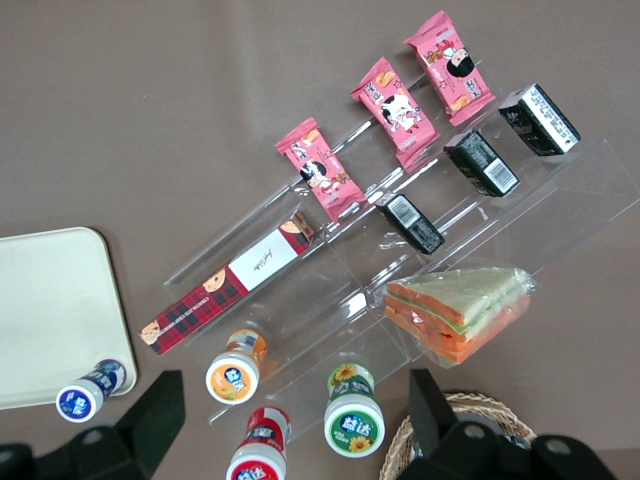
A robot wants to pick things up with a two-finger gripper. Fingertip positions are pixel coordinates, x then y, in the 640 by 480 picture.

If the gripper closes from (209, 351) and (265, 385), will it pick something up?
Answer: Yes

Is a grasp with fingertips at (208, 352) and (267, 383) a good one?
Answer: Yes

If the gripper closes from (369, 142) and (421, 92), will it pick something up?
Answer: Yes

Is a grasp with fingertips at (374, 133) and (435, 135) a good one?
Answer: No

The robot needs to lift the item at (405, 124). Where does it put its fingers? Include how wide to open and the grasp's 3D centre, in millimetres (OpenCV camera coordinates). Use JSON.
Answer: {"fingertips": [[374, 141], [414, 90]], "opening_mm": 79, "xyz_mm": [89, -158, 486]}

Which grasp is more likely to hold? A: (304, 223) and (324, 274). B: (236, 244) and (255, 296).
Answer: B

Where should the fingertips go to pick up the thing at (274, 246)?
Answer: [[224, 252], [242, 306]]

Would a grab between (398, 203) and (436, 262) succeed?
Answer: No

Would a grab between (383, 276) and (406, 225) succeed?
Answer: No

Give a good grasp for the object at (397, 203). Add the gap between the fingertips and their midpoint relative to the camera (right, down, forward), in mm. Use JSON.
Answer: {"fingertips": [[389, 237], [424, 204]], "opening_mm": 54, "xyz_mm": [92, -22, 431]}

